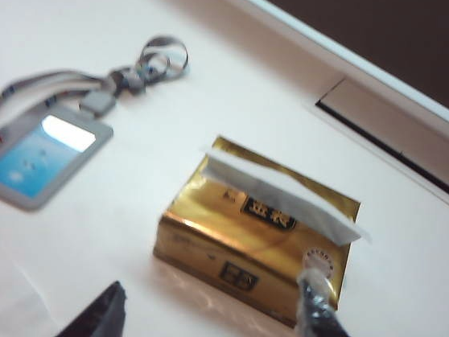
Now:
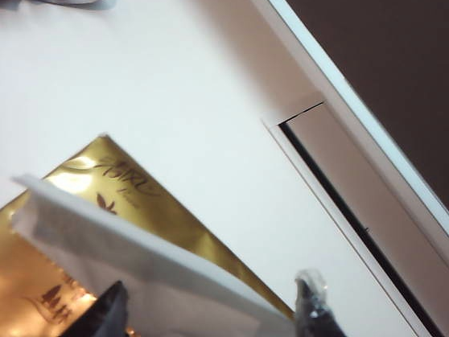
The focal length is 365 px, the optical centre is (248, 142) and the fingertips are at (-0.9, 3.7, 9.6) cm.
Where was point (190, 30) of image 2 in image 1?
[238, 66]
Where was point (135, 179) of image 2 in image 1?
[240, 150]
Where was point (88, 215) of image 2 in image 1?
[230, 164]
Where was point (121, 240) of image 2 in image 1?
[245, 175]
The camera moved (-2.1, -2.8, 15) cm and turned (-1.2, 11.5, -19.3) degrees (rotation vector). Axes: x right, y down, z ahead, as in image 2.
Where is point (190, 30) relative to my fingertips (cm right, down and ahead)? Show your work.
Same point in image 1: (238, 66)
Lens distortion: small, but the shift is too small to rely on once the turn is undone
Depth ≈ 32.3 cm
Right of the camera = (x − centre x) × depth ÷ focal length = (190 − 248) × 32.3 ÷ 365 = -5.1 cm
Down from the camera = (y − centre y) × depth ÷ focal length = (30 − 142) × 32.3 ÷ 365 = -9.9 cm
Offset = (right, down, depth) − fingertips = (-5.1, -9.9, 32.3) − (-0.9, 3.7, 9.6) = (-4.2, -13.6, 22.7) cm
Is that point where the fingertips would close? no
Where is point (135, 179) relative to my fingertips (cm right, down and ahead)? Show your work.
Same point in image 1: (240, 150)
Lens distortion: small
Without the rotation = (240, 150) rotated by (1.2, -11.5, 19.3) degrees = (166, 127)
Parallax in y = 127 − 179 = -52 px
Pixels from centre = 127 − 142 = -15 px
Depth = (focal length × move down − pixels from centre × move ahead) ÷ parallax = (365 × (-2.8) − (-15) × 15) ÷ (-52) = (-1022 − (-225)) ÷ (-52) = -797 ÷ (-52) = 15.3 cm
Right of the camera = (x − centre x) × depth ÷ focal length = (135 − 248) × 15.3 ÷ 365 = -4.7 cm
Down from the camera = (y − centre y) × depth ÷ focal length = (179 − 142) × 15.3 ÷ 365 = 1.6 cm
Offset = (right, down, depth) − fingertips = (-4.7, 1.6, 15.3) − (-0.9, 3.7, 9.6) = (-3.8, -2.1, 5.7) cm
Is that point where the fingertips would close? no
